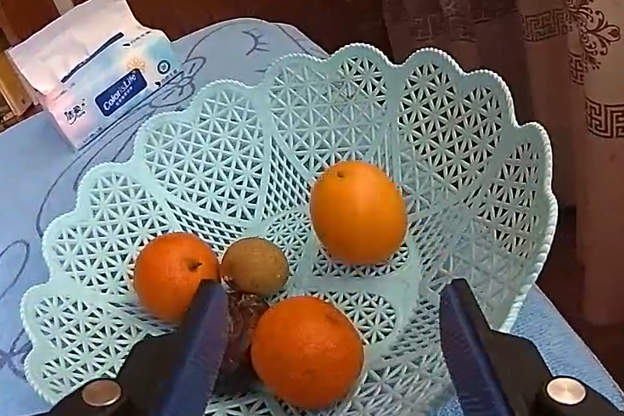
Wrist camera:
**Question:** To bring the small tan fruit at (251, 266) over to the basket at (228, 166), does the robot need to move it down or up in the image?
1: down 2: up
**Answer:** 2: up

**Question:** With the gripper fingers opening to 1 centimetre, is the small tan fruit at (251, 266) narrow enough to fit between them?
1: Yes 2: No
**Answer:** 2: No

